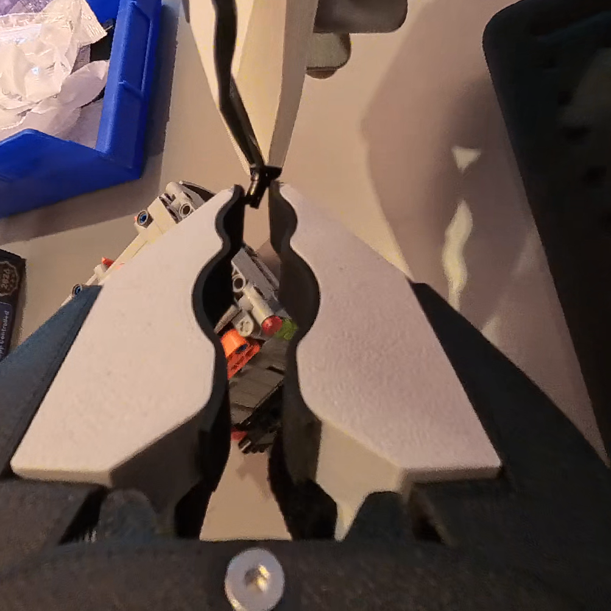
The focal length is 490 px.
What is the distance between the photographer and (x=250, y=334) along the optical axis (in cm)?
18.9

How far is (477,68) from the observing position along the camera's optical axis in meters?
0.268

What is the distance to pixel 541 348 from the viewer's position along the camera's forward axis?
233 mm

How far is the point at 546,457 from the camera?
0.234 ft

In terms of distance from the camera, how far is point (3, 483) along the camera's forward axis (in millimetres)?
62

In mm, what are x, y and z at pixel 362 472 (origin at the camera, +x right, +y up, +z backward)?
(7, -21, -70)

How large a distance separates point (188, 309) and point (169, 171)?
0.307 meters

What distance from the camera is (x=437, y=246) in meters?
0.261

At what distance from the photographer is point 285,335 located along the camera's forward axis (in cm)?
21.8

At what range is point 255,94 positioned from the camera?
0.412ft

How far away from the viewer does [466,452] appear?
0.071 meters

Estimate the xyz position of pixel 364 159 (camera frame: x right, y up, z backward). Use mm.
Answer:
(34, 90, -289)

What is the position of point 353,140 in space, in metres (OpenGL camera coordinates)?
(0.029, 0.104, -0.295)

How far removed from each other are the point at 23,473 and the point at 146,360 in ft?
0.074
